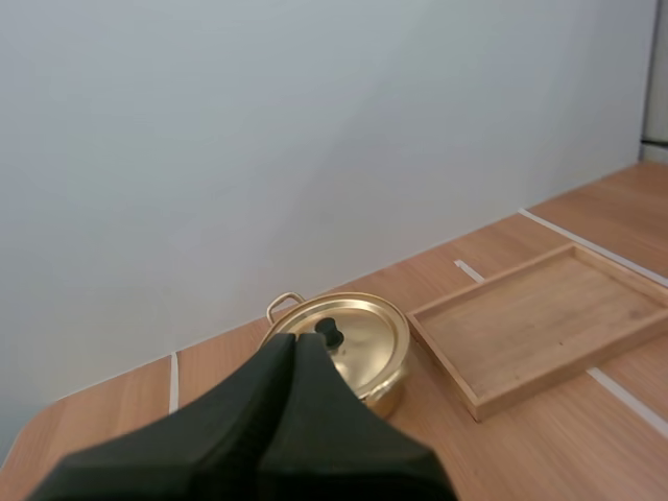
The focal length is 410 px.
**What's the distance to the surface at [327, 370] from the camera position?**
9.5 cm

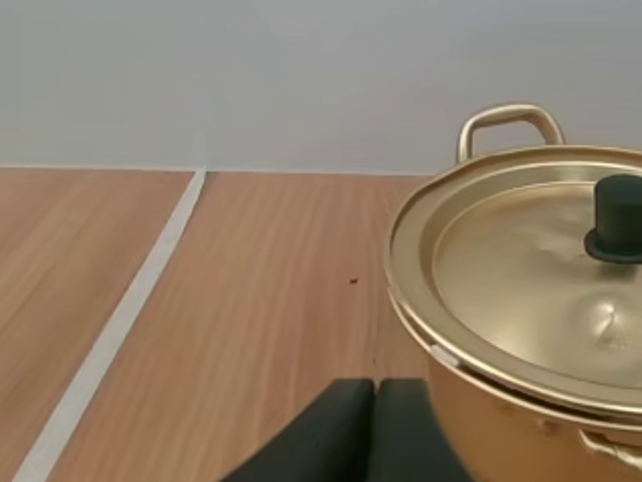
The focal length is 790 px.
**What's the distance to the surface at [172, 299] from the camera position?**
40.2 cm

